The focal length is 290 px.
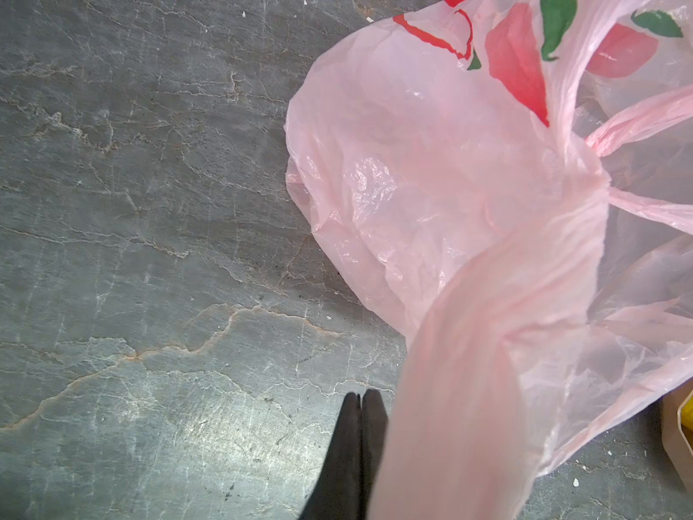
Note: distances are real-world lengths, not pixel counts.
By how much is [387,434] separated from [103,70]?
274mm

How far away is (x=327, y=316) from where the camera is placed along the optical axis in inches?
9.08

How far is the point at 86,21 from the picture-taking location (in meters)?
0.204

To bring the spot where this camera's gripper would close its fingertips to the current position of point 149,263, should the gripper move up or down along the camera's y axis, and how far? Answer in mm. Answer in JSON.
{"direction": "up", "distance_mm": 45}

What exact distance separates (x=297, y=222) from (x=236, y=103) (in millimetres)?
97

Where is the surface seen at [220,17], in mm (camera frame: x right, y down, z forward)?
(-98, -178, 228)

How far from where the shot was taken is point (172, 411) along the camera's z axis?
19.9cm

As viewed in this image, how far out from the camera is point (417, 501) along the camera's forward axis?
60mm

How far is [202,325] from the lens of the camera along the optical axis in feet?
0.683

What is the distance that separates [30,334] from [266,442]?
0.155m

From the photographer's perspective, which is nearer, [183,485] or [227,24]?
[183,485]

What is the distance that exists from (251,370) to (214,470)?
0.062 m

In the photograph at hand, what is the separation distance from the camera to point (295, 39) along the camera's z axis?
243 millimetres

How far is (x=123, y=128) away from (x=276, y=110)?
10.5 centimetres

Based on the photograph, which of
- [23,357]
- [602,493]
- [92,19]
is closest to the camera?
[23,357]

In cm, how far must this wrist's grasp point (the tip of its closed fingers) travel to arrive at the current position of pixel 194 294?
15.8

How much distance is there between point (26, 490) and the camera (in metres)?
0.178

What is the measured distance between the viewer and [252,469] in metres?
0.209

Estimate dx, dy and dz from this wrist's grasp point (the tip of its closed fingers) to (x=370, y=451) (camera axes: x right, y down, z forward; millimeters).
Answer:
(0, -5, -27)

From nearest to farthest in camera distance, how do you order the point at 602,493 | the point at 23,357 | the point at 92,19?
the point at 23,357 < the point at 92,19 < the point at 602,493

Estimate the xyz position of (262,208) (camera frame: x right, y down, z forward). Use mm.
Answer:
(-63, -37, 225)

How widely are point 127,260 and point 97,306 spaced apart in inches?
1.23

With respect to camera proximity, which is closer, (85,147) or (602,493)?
(85,147)

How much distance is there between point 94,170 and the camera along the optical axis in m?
0.199

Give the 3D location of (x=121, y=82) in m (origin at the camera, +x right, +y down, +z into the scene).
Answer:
(-0.156, -0.115, 0.207)

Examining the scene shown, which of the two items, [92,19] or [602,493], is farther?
[602,493]

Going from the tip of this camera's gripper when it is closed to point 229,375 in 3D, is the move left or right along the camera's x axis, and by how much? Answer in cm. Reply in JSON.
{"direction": "left", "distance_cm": 8.6}
